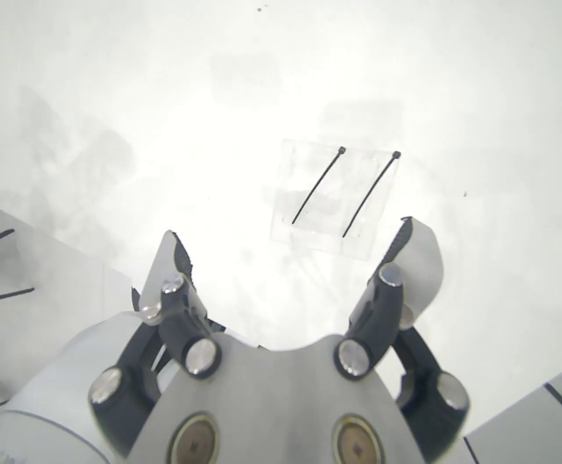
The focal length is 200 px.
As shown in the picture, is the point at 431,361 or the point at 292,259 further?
the point at 292,259

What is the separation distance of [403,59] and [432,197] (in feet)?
0.395

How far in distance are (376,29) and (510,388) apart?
0.411 meters

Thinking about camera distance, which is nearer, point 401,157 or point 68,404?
point 401,157

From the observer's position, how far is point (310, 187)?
21.0cm

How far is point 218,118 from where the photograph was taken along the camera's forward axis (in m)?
0.205

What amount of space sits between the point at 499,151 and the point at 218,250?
307 millimetres

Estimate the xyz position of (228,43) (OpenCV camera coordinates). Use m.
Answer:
(-0.061, -0.161, 0.180)

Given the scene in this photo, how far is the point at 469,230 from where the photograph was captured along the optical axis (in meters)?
0.189

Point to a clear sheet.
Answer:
(342, 193)

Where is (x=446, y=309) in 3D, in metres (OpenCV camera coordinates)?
(0.169, 0.102, 0.217)

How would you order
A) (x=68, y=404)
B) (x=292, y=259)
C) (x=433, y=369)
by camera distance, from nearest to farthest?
(x=433, y=369) < (x=292, y=259) < (x=68, y=404)

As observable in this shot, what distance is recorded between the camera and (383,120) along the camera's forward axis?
0.176 metres

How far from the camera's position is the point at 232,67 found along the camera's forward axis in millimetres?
186

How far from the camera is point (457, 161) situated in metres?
0.174

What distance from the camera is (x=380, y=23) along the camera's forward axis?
0.507ft

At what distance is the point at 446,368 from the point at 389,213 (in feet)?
0.697

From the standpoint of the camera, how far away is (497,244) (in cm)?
18.7
